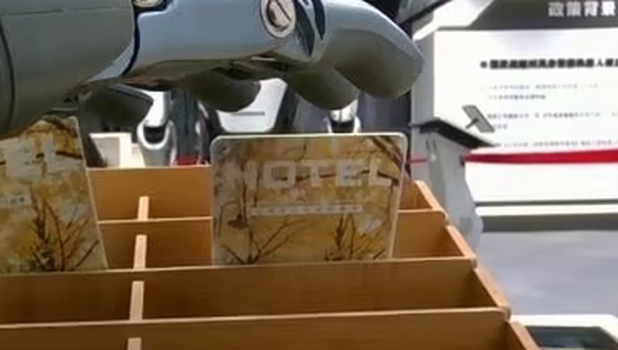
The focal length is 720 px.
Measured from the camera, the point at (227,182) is 187 millimeters away.
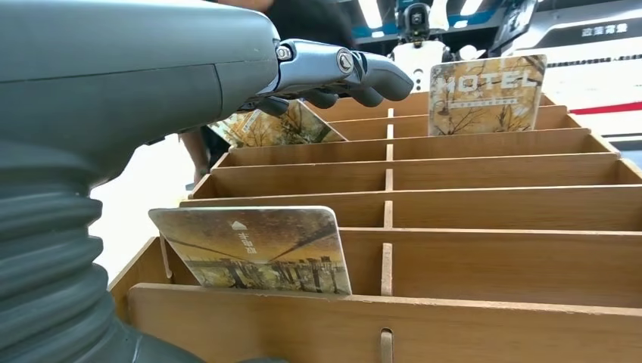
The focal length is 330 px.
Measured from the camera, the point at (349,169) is 143 millimeters away.
